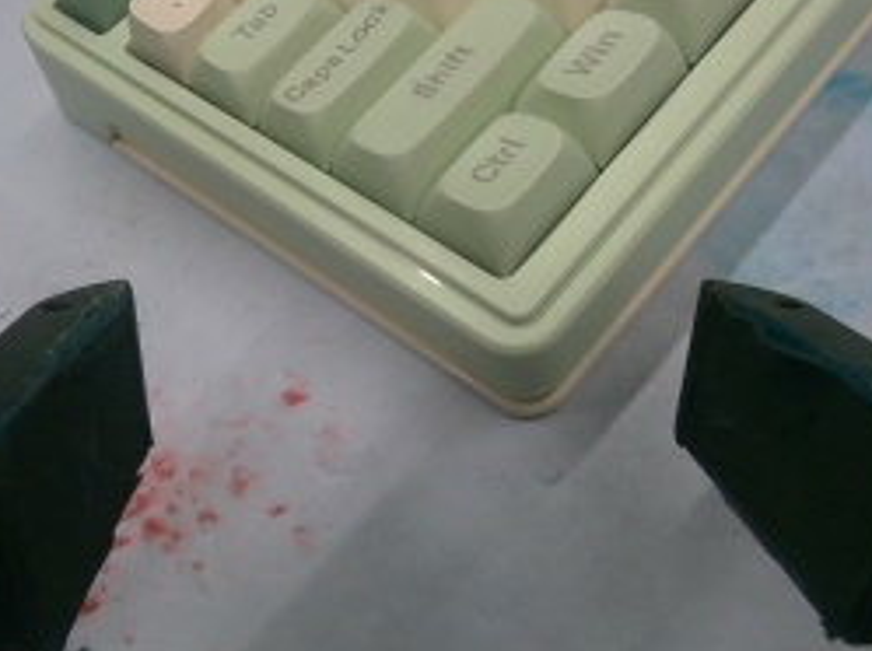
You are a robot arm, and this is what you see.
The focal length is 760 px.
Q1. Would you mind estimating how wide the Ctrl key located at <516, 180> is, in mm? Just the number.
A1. 22

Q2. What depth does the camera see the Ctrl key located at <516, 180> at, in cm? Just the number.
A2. 10.8

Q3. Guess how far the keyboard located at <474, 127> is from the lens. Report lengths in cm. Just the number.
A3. 11.9

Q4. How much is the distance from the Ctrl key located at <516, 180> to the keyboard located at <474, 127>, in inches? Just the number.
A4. 0.6

